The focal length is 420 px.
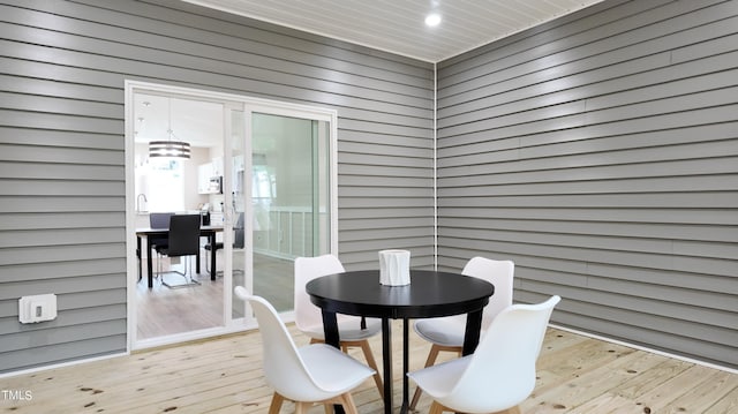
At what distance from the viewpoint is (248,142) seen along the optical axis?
12.2 ft

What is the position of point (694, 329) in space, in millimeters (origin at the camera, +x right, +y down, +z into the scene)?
(2251, 845, 2924)

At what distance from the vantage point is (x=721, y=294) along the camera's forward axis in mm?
2799

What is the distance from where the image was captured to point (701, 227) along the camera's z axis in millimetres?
2885

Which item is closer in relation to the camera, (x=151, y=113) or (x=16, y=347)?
(x=16, y=347)

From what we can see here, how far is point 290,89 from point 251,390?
2568 millimetres

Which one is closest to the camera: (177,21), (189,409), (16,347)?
(189,409)

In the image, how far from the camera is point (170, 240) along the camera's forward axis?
5.41m

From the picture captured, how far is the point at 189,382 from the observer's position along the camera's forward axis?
2.65 m

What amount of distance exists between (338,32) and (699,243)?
134 inches

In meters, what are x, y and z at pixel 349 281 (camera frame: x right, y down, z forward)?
(-0.10, 0.39, 2.18)

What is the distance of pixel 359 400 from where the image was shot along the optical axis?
2.38 m

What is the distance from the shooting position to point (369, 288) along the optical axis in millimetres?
1992

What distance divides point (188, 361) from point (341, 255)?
1709 millimetres

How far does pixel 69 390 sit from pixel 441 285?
91.2 inches

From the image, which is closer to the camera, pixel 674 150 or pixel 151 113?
pixel 674 150

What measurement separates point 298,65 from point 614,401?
138 inches

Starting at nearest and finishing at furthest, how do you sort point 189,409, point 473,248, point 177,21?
point 189,409 < point 177,21 < point 473,248

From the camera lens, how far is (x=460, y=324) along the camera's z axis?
2.42m

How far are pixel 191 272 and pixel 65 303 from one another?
4.32 meters

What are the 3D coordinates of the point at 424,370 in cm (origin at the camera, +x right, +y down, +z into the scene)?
(23, 67, 174)

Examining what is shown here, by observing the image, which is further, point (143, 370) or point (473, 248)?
point (473, 248)

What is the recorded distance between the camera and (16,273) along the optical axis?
2.77 metres
